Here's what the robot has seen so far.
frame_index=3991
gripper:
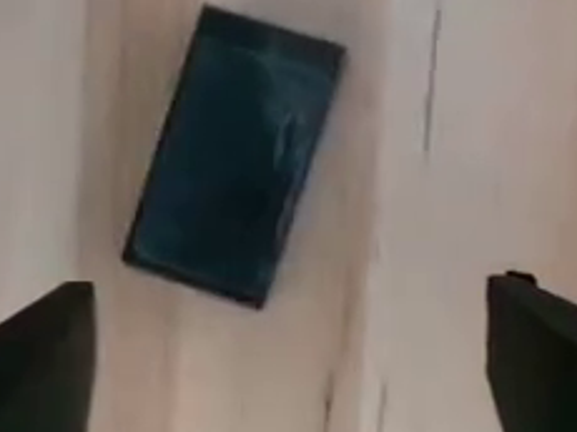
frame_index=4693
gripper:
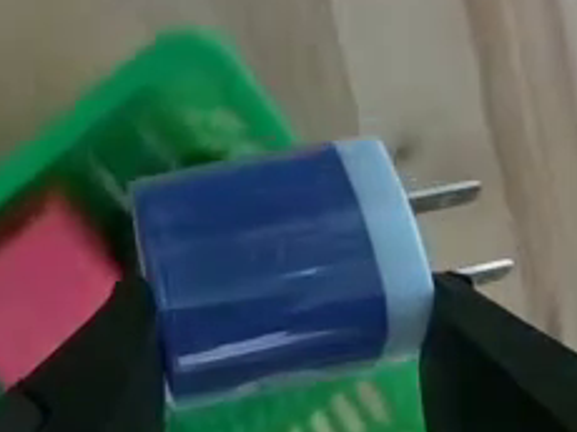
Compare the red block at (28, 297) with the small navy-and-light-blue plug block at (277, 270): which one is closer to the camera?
small navy-and-light-blue plug block
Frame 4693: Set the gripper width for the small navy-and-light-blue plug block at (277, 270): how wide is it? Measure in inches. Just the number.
1.3
